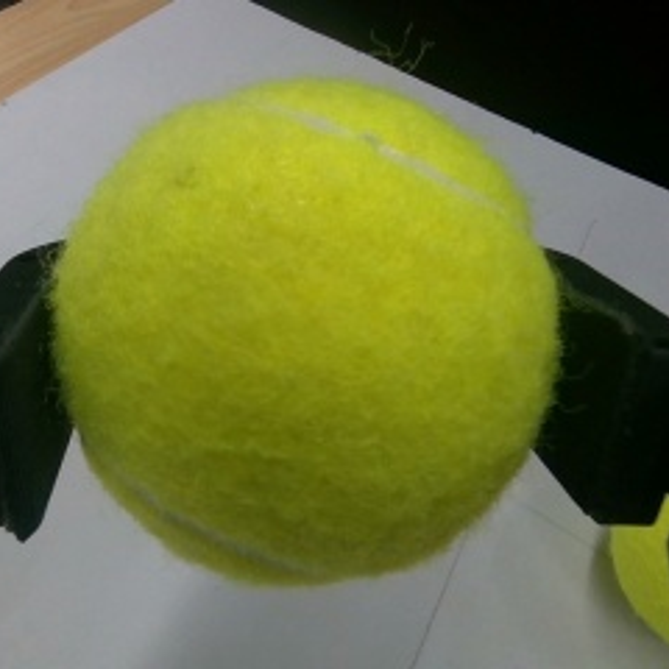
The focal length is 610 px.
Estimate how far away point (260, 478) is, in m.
0.069
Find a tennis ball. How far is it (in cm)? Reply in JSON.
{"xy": [302, 285], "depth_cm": 6.5}
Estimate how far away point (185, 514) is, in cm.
7.6
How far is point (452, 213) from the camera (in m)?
0.070
